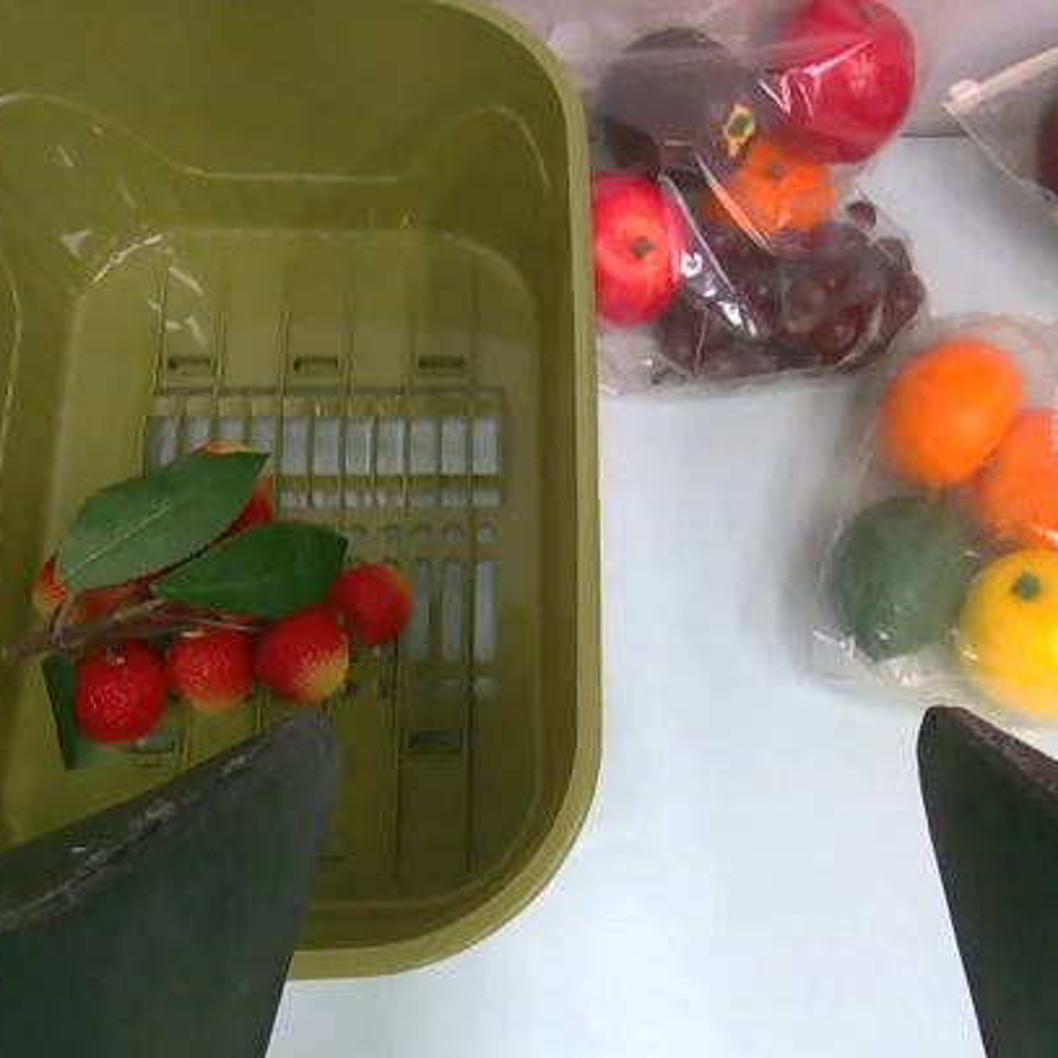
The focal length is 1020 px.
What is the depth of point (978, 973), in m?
0.126
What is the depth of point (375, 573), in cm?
46.9
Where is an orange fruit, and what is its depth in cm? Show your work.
Position in the image: (947, 414)
Endpoints: (902, 476), (990, 344)
Size in pixels = sqrt((990 - 902)^2 + (476 - 344)^2) = 159 px
Physical size: about 7.7 cm
Depth = focal length * physical size / size in pixels = 1020 * 7.7 / 159 = 49.4 cm
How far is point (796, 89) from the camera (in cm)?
50.2
